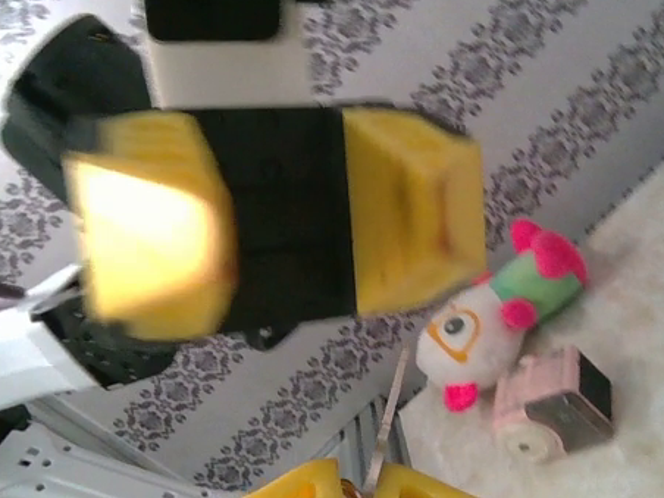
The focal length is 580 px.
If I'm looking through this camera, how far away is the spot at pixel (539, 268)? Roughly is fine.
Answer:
0.54 m
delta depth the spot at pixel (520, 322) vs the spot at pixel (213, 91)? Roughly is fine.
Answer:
0.36 m
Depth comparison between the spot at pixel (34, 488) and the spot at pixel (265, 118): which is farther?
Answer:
The spot at pixel (34, 488)
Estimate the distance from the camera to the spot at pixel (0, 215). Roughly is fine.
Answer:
0.68 m
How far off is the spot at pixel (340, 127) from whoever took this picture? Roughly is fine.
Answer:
0.16 m
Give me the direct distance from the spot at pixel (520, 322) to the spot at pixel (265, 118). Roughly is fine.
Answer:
0.43 m
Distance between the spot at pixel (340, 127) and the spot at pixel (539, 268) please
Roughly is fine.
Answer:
0.43 m
